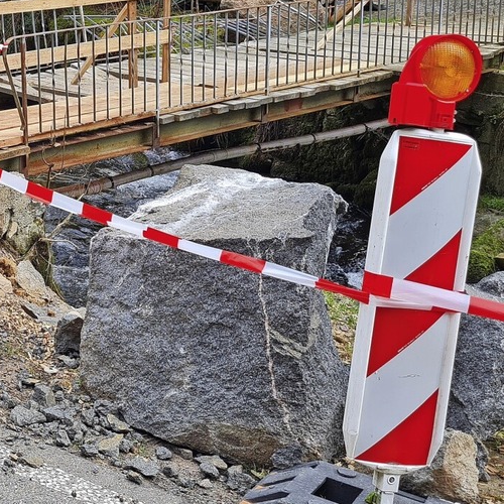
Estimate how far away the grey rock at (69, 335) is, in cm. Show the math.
Endpoints: (73, 309), (66, 355)
Actual size ~ 24.6 cm
Size in the image = sqrt((73 - 66)**2 + (355 - 309)**2) = 47 px
Focal length ~ 930 px
Distance = focal length * actual size / size in the image = 930 * 24.6 / 47 = 486.8 cm
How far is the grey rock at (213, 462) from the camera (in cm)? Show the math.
Endpoints: (195, 457), (227, 468)
Actual size ~ 14.6 cm
Size in the image = sqrt((227 - 195)**2 + (468 - 457)**2) = 34 px
Distance = focal length * actual size / size in the image = 930 * 14.6 / 34 = 399.4 cm
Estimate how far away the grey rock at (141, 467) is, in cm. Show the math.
Endpoints: (125, 460), (158, 473)
Actual size ~ 14.2 cm
Size in the image = sqrt((158 - 125)**2 + (473 - 460)**2) = 35 px
Distance = focal length * actual size / size in the image = 930 * 14.2 / 35 = 377.3 cm
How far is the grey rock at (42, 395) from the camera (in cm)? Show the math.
Endpoints: (44, 384), (44, 408)
Actual size ~ 11.0 cm
Size in the image = 408 - 384 = 24 px
Distance = focal length * actual size / size in the image = 930 * 11.0 / 24 = 426.2 cm
